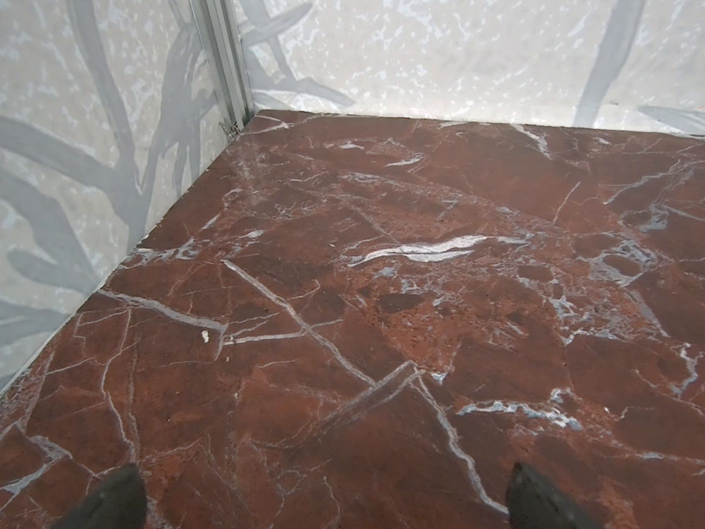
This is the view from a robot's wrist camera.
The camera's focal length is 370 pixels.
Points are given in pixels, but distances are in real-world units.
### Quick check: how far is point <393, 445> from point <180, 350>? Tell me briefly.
About 0.133m apart.

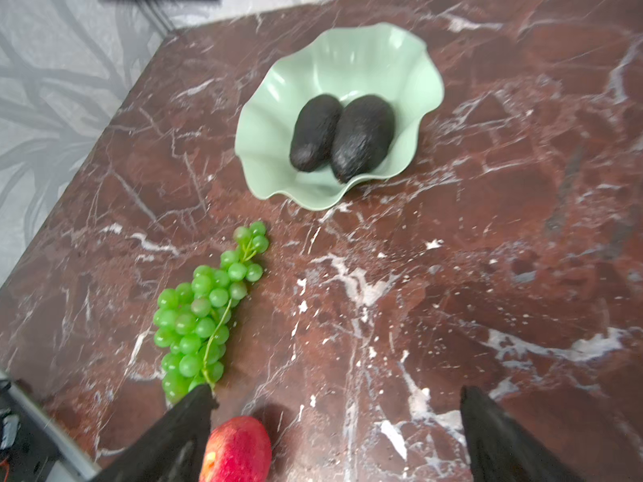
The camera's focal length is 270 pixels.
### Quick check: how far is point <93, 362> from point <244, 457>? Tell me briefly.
About 0.286m apart.

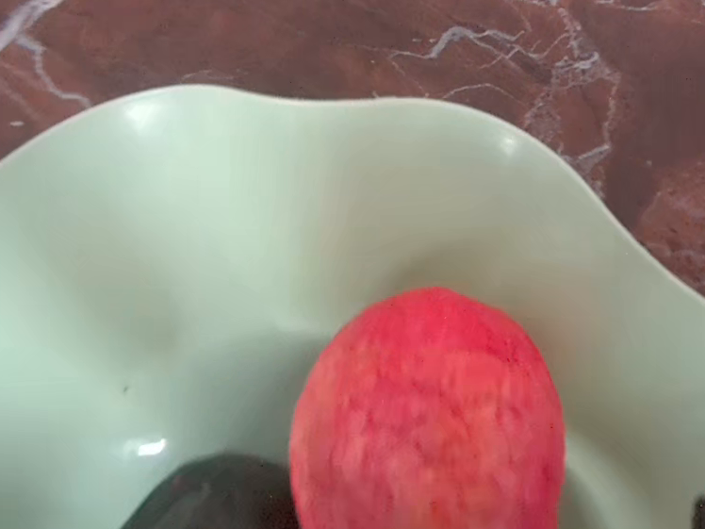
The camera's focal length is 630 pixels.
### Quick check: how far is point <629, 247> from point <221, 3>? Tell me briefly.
About 0.148m apart.

